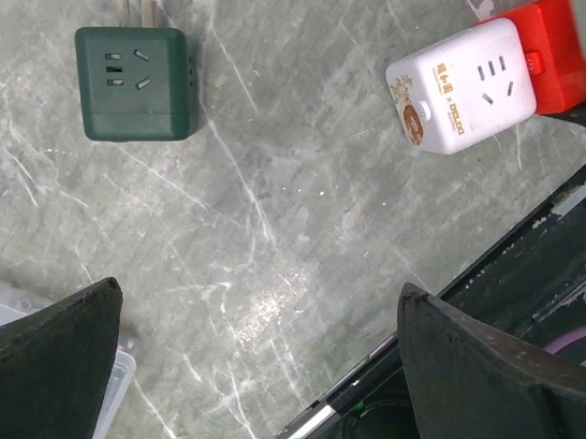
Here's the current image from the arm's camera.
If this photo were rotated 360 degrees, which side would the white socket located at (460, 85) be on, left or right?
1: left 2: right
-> 2
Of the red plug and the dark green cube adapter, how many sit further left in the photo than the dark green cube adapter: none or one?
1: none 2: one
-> 1
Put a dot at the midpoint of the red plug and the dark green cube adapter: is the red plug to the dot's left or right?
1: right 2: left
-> 1
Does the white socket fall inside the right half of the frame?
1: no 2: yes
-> 2
